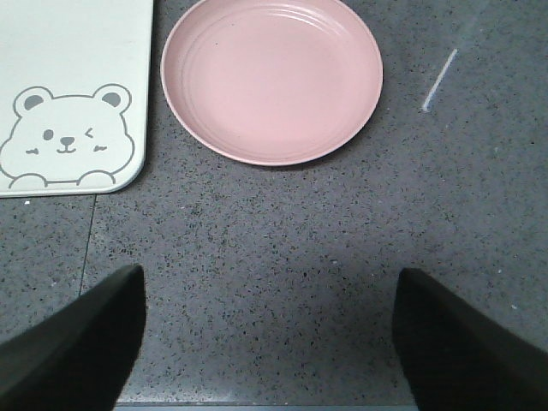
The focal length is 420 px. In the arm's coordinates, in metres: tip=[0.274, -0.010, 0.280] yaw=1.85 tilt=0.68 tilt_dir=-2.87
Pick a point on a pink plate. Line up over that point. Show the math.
Pink plate: at (272, 81)
Spot straight below the gripper: (266, 319)
Gap right in the image ≈ 0.002 m
Gap up in the image ≈ 0.215 m
Image right, in the arm's axes = (cos(yaw), sin(yaw)) = (cos(1.85), sin(1.85)) = (-0.276, 0.961)
Image up, in the arm's axes = (-sin(yaw), cos(yaw)) = (-0.961, -0.276)
Move = gap right · image right + gap up · image up = 0.002 · (-0.276, 0.961) + 0.215 · (-0.961, -0.276) = (-0.207, -0.057) m
New position = tip + move = (0.274, -0.010) + (-0.207, -0.057) = (0.067, -0.067) m
Distance to move = √((-0.207)² + (-0.057)²) = 0.215 m
Lined up before moving (within 0.02 m)? 0.215 ≥ 0.02, so no
